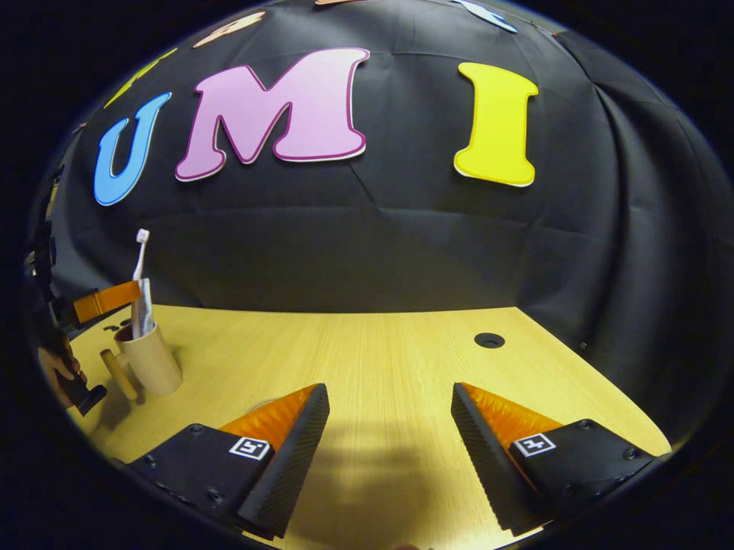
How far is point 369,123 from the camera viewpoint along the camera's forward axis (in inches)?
12.95

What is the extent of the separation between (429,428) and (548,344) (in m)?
0.291

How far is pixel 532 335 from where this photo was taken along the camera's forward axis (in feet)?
1.240

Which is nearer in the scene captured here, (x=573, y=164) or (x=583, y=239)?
(x=573, y=164)

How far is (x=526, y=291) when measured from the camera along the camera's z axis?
0.482 metres

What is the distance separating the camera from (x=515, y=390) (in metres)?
0.246

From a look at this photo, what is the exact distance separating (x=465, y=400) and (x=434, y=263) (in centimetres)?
36.9

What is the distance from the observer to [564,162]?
32.6 centimetres

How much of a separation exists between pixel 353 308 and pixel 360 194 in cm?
26.9

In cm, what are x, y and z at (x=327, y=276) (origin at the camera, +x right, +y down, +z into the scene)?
(-7.7, 0.4, 47.7)

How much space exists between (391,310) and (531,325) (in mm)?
306

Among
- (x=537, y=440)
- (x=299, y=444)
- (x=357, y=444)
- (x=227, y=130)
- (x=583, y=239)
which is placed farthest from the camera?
(x=583, y=239)

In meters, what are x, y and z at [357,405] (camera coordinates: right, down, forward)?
(-0.014, 0.177, 0.258)

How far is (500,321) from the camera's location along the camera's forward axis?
0.454 metres

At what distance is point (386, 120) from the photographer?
12.85 inches

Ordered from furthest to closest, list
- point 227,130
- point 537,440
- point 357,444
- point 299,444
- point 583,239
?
point 583,239 → point 227,130 → point 357,444 → point 299,444 → point 537,440

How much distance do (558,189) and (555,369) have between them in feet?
1.284

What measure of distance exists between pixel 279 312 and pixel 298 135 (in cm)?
41.3

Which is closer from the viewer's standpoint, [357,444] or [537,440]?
[537,440]

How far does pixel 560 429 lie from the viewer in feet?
0.183

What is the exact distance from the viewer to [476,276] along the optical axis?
471 millimetres

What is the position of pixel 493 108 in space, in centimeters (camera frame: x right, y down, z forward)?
(21.9, -34.7, 30.1)

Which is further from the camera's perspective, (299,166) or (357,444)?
(299,166)
